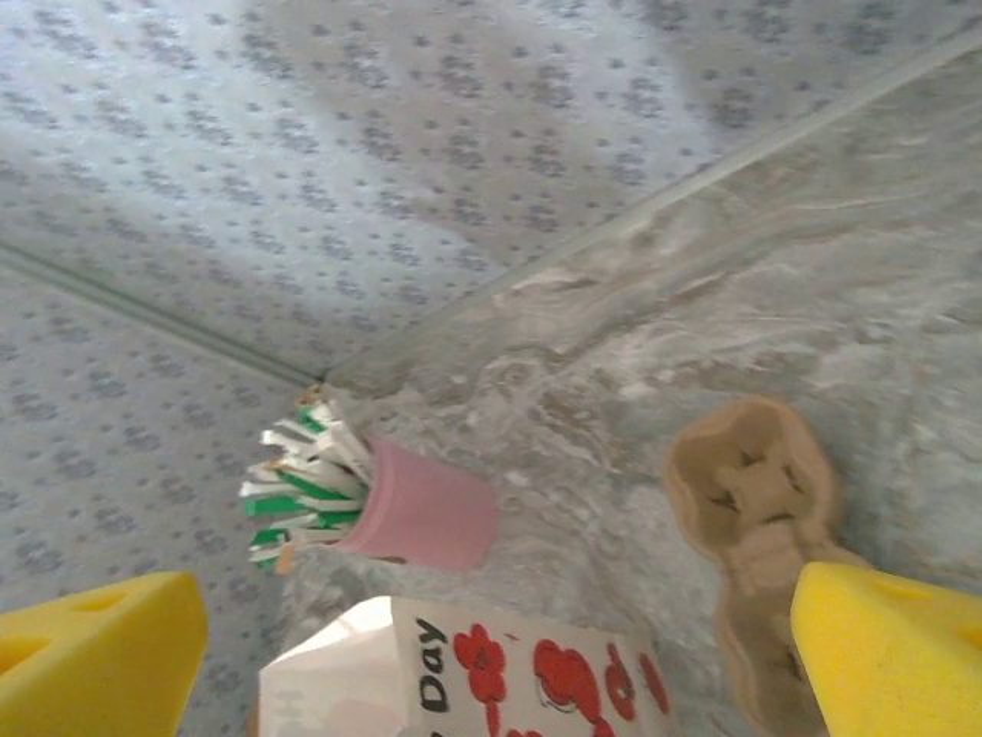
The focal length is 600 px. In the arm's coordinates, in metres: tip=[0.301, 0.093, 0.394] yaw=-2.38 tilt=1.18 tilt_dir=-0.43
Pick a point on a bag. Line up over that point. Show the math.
Bag: pixel (401, 667)
Going straight down, the gripper lands at: (972, 714)
Error right in the picture ~ -0.165 m
Error up in the picture ~ 0.018 m
Picture right, in the arm's axes = (cos(yaw), sin(yaw)) = (cos(-2.38), sin(-2.38)) = (-0.724, -0.690)
Picture up, in the arm's axes = (-sin(yaw), cos(yaw)) = (0.690, -0.724)
Move = error right * picture right + error up * picture up = -0.165 * (-0.724, -0.690) + 0.018 * (0.690, -0.724) = (0.132, 0.101) m
New position = tip + move = (0.301, 0.093) + (0.132, 0.101) = (0.433, 0.194) m
Length of the move = sqrt(0.132**2 + 0.101**2) = 0.166 m
Lined up before moving (within 0.02 m)? 0.166 >= 0.02, so no
